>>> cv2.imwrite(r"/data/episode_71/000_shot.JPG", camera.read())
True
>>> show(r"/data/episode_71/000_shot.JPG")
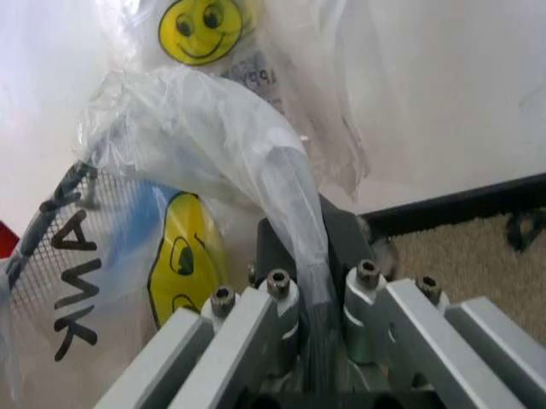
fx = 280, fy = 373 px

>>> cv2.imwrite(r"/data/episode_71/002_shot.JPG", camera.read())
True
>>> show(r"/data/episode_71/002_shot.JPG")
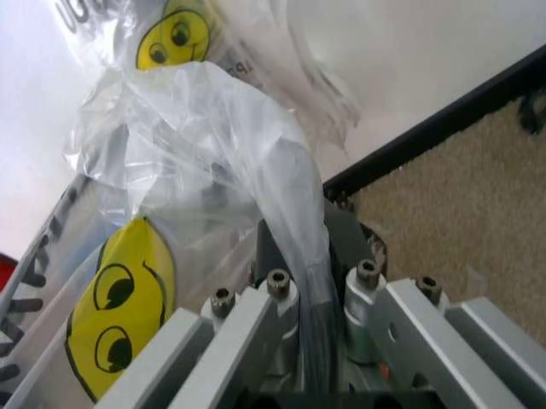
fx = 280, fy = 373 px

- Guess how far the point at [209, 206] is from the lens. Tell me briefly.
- Roughly 0.135 m.
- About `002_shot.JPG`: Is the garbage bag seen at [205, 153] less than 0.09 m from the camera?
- No.
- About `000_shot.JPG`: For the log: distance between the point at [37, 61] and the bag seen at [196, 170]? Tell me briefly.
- 0.491 m or so.
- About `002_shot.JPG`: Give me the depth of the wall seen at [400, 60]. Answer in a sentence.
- The wall seen at [400, 60] sits about 0.398 m away.
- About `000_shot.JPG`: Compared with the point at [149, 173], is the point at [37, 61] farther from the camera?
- Yes.
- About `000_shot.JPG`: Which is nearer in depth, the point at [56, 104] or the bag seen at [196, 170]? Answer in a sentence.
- The bag seen at [196, 170] is nearer.
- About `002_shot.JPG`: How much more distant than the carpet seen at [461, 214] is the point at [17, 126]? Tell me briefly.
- 0.064 m, approximately.
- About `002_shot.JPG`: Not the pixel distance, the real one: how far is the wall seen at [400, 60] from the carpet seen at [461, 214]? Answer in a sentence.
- My estimate is 0.198 m.
